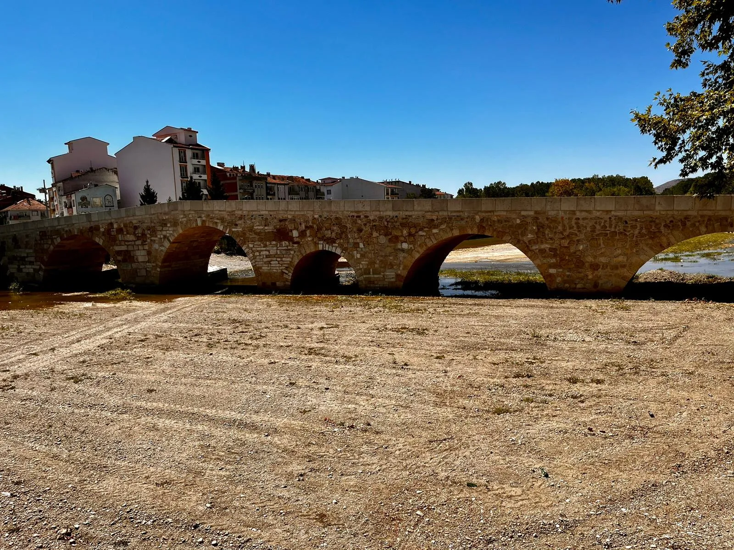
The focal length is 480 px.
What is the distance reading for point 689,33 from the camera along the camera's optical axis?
1195 cm

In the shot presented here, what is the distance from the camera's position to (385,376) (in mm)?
8195

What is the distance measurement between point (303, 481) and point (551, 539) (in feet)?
8.04

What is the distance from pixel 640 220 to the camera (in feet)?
45.6

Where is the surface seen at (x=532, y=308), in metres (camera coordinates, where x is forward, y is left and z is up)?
(13.28, -4.57, -0.92)

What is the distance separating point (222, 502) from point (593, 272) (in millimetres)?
13190

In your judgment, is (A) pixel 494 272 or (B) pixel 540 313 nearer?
(B) pixel 540 313

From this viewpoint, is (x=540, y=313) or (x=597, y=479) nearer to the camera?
(x=597, y=479)

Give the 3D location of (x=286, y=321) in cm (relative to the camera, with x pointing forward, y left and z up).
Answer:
(1289, 214, -125)

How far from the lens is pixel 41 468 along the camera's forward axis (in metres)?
5.57

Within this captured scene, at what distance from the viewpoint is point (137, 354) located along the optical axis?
10172 millimetres

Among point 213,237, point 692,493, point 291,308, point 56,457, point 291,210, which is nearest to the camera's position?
point 692,493

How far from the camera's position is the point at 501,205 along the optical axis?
15.2 meters

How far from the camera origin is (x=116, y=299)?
62.0 ft

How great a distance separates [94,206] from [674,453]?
52861 millimetres

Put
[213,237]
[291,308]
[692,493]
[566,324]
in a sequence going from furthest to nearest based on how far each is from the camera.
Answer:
[213,237]
[291,308]
[566,324]
[692,493]

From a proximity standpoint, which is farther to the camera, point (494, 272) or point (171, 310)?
point (494, 272)

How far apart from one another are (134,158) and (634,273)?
48.2m

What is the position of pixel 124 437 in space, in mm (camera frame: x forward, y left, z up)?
(6273, 3162, -2111)

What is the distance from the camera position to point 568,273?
15.0 meters

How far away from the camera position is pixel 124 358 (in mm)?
9875

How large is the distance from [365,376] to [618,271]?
9.95 m

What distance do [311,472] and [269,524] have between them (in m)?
0.88
